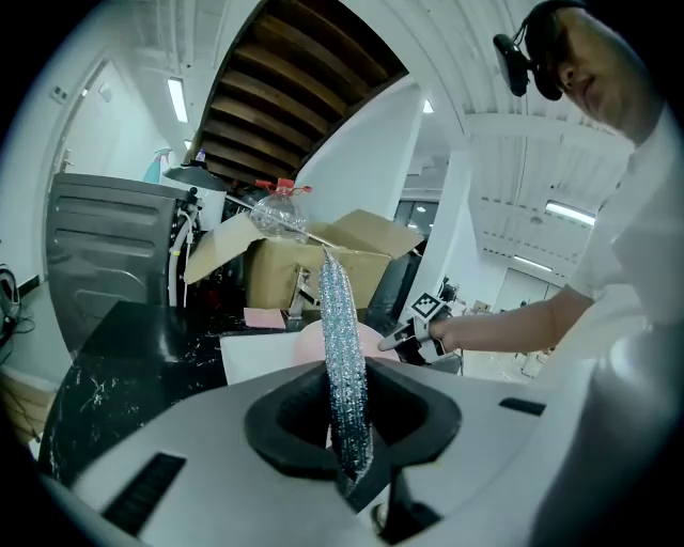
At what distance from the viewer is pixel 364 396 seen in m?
0.08

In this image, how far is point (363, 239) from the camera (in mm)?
896

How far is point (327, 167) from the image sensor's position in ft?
5.29

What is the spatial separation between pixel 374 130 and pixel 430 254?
1.33 metres

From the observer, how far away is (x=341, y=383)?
8.0 cm

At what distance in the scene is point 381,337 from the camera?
0.42 m

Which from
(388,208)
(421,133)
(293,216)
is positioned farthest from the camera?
(421,133)

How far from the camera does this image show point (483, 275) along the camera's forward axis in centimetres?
424.9

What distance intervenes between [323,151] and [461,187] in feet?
5.55

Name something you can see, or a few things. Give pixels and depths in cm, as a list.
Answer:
- scrubber (342,363): 8.5 cm

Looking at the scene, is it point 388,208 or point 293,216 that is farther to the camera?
point 388,208

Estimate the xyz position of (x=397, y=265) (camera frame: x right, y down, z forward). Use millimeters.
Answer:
(471, -94, 1411)

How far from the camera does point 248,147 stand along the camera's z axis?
54.41 inches

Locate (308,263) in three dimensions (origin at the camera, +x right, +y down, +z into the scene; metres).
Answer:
(-0.117, -0.040, 0.507)

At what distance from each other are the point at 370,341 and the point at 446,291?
4309 mm

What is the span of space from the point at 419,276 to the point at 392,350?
1424 mm

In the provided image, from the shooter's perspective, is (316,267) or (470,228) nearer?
(316,267)

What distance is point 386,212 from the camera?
40.16 inches
